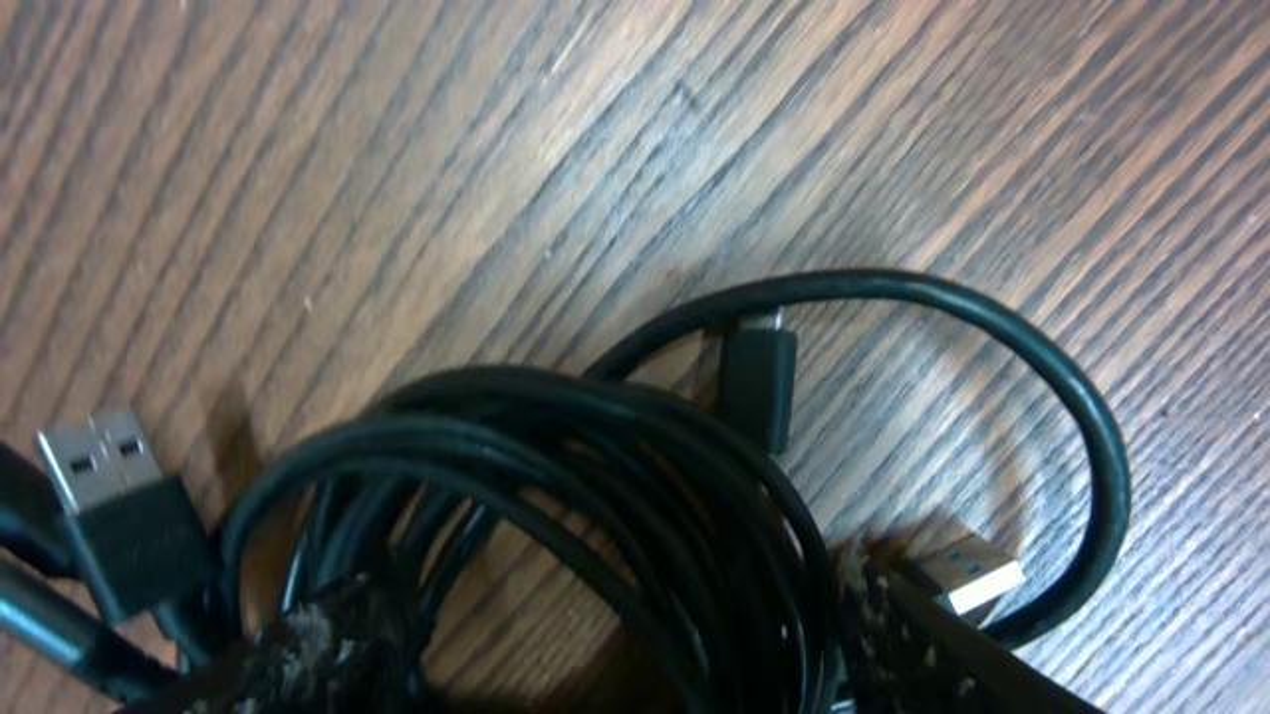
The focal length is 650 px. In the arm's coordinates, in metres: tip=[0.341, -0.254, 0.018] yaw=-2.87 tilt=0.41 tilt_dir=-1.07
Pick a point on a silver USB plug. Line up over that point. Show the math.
Silver USB plug: at (100, 459)
Where the gripper would land: (635, 568)
Error right in the image ~ -0.077 m
Error up in the image ~ 0.018 m
Image right, in the arm's axes = (cos(yaw), sin(yaw)) = (cos(-2.87), sin(-2.87)) = (-0.963, -0.268)
Image up, in the arm's axes = (-sin(yaw), cos(yaw)) = (0.268, -0.963)
Move = error right * image right + error up * image up = -0.077 * (-0.963, -0.268) + 0.018 * (0.268, -0.963) = (0.079, 0.003) m
New position = tip + move = (0.341, -0.254) + (0.079, 0.003) = (0.420, -0.251) m
Length of the move = sqrt(0.079**2 + 0.003**2) = 0.079 m
Lined up to begin with (within 0.02 m)? 0.079 >= 0.02, so no
